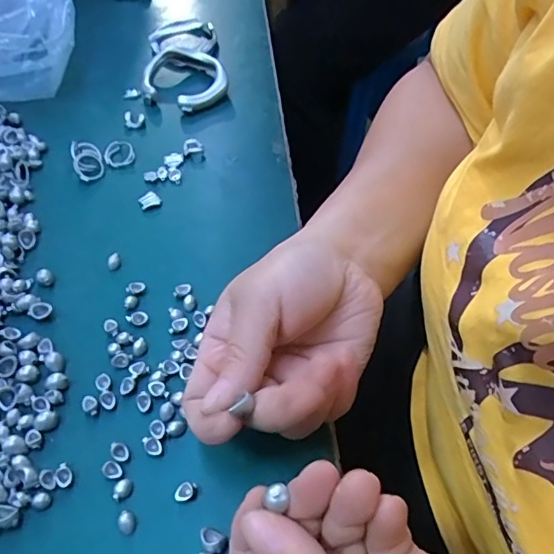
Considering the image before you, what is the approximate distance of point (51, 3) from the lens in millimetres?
390

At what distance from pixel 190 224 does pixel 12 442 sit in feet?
0.560

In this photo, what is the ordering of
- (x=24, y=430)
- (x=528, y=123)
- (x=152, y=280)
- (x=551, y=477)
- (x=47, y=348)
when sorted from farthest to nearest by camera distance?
(x=152, y=280)
(x=47, y=348)
(x=24, y=430)
(x=528, y=123)
(x=551, y=477)

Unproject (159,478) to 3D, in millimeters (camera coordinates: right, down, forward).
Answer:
(-57, 98, 239)

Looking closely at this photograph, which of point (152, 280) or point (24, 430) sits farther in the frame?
point (152, 280)

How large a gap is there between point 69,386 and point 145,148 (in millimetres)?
197

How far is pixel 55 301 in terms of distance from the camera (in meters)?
0.304

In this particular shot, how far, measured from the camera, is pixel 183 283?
30.7 centimetres

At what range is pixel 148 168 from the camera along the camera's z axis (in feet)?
1.221

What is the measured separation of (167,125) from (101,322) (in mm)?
186

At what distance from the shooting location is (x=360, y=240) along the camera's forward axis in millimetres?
260

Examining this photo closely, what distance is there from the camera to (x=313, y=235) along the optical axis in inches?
9.85

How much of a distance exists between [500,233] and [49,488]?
23.4 cm

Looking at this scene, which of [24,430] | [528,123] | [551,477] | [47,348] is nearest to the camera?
[551,477]

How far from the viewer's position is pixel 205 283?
30.8 centimetres

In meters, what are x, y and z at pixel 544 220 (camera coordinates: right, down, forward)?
(0.101, -0.021, 0.193)

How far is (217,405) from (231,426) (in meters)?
0.011

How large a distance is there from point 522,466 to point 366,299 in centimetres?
10.1

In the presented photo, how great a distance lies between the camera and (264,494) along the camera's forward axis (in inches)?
6.87

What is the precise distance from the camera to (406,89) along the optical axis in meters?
0.345

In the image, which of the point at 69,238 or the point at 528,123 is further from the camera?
the point at 69,238

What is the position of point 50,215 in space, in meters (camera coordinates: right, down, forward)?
(-0.154, -0.041, 0.348)

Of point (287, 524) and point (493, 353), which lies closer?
point (287, 524)
